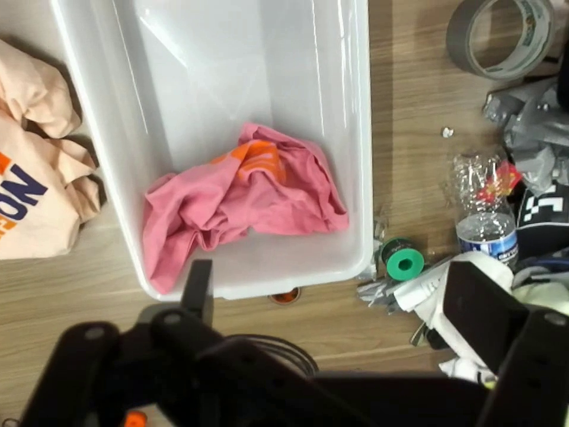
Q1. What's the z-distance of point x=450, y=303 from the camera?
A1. 16.3 cm.

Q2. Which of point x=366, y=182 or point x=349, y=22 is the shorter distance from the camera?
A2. Point x=349, y=22.

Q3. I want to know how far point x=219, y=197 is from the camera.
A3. 47.5 cm.

